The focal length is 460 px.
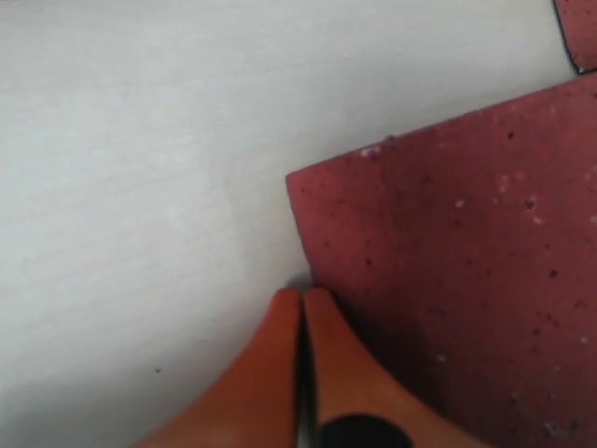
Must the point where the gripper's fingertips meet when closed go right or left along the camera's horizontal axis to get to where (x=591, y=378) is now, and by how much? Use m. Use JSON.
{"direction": "right", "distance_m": 0.060}

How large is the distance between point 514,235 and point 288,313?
4.9 cm

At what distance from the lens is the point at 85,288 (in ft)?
0.36

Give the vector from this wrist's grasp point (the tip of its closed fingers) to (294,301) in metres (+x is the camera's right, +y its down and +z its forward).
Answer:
(-0.002, -0.009, -0.014)

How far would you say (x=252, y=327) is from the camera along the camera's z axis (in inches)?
4.83

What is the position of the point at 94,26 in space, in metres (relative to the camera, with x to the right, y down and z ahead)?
(-0.049, -0.043, 0.112)

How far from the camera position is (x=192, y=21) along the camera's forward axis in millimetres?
121

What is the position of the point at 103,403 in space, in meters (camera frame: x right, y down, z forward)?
(-0.045, 0.047, 0.108)

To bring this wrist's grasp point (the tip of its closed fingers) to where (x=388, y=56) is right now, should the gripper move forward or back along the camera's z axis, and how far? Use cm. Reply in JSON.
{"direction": "forward", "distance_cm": 2.4}

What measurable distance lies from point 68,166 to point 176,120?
0.03m

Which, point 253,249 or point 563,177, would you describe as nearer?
point 563,177

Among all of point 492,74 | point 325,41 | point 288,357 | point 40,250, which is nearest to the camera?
point 288,357

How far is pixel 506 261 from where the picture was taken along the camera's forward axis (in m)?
0.09

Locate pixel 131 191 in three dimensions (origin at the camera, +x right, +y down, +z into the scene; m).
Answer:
(-0.041, -0.003, 0.113)

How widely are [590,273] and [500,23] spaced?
4.00 inches

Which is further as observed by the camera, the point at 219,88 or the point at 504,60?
the point at 504,60

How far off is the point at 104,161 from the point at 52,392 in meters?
0.05

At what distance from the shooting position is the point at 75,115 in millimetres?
110

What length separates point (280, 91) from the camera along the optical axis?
12.9cm

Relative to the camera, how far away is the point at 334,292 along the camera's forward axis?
114 millimetres

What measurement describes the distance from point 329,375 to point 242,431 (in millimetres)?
20

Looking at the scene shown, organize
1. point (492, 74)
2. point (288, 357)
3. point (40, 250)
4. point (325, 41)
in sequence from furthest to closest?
point (492, 74) → point (325, 41) → point (40, 250) → point (288, 357)

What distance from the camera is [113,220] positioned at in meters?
0.11

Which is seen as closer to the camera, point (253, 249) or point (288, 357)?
point (288, 357)

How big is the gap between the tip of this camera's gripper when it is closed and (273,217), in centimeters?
3.0

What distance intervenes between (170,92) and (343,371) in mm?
80

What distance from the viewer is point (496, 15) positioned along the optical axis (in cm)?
16.2
